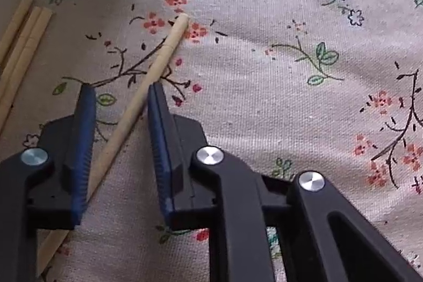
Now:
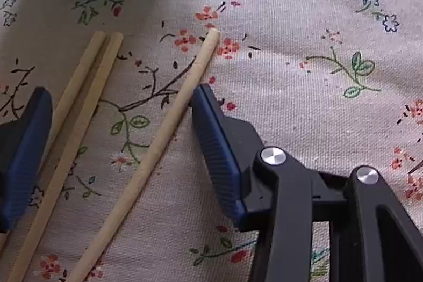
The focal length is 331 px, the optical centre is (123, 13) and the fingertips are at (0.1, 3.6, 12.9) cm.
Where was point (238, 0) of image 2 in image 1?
out of view
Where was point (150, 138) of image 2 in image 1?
[117, 115]
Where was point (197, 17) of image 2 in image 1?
[167, 2]
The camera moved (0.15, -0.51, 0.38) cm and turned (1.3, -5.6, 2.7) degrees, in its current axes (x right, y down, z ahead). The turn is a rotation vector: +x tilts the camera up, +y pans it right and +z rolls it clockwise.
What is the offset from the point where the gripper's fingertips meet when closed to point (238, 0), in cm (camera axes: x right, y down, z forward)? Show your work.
Match in image 1: out of view, so can't triangulate
Depth ≈ 14.6 cm
Right of the camera ≈ 5.3 cm
Down from the camera ≈ -0.6 cm
From the fingertips = (right, down, depth) − fingertips = (5.3, -0.6, 14.6) − (0.1, 3.6, 12.9) = (5.2, -4.2, 1.7) cm
Is that point where the fingertips would close? no
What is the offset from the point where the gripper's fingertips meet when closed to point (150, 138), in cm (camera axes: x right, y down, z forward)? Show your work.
Match in image 1: (117, 115)
Lens distortion: too large to triangulate
Depth ≈ 12.2 cm
Right of the camera ≈ 1.0 cm
Down from the camera ≈ 4.9 cm
From the fingertips = (right, down, depth) − fingertips = (1.0, 4.9, 12.2) − (0.1, 3.6, 12.9) = (0.9, 1.3, -0.7) cm
Is that point where the fingertips would close? yes
